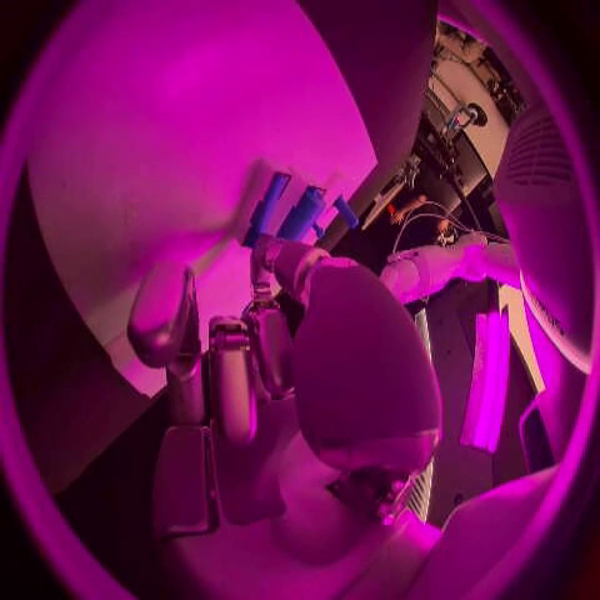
Depth estimate for pixel column 411, row 278, please.
(A) 611 mm
(B) 375 mm
(C) 230 mm
B
Compute the depth of pixel column 275, row 126 in camera coordinates.
(A) 78 mm
(B) 139 mm
A
From this vantage point, how far off is pixel column 370, row 156?
(A) 119 mm
(B) 219 mm
B
Is pixel column 216, row 246 more in the foreground than pixel column 204, row 294?
(A) No
(B) Yes
B
What's the distance from my viewpoint to pixel column 320, row 148?
(A) 56 mm
(B) 122 mm
B
How far does pixel column 438, row 266 lie from the point of view of this shot?
(A) 379 mm
(B) 203 mm
A
